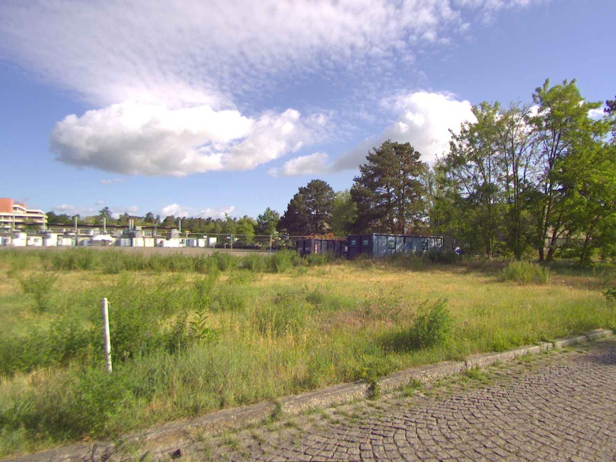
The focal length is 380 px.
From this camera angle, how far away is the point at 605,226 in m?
16.7

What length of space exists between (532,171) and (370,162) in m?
39.3

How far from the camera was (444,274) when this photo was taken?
15369mm

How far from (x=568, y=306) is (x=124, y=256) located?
588 inches

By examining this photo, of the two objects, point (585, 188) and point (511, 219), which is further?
point (511, 219)

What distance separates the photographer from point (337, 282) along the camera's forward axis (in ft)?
42.0

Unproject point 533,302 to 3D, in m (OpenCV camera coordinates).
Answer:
(5.05, 1.53, 8.37)

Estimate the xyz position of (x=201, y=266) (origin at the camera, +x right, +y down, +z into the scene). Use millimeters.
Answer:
(-4465, 1425, 16017)

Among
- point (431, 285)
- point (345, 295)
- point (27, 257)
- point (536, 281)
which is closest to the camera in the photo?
point (345, 295)

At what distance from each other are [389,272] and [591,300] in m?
8.88

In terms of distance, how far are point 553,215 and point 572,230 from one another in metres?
3.30

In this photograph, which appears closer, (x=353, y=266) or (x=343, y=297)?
(x=343, y=297)

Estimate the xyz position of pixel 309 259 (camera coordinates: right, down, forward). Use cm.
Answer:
(7, 135, 1867)

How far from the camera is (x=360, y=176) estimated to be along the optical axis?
210ft

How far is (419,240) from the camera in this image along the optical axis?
991 inches

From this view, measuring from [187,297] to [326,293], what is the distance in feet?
10.9

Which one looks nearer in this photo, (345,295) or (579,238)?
(345,295)

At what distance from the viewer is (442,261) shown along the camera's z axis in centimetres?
2173

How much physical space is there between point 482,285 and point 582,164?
12743 millimetres

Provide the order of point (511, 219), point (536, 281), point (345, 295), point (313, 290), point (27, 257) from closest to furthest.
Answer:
point (345, 295)
point (313, 290)
point (536, 281)
point (27, 257)
point (511, 219)

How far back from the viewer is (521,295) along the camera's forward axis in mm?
9582

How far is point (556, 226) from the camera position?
76.6 ft

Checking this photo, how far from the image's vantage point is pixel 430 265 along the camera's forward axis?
62.1 feet
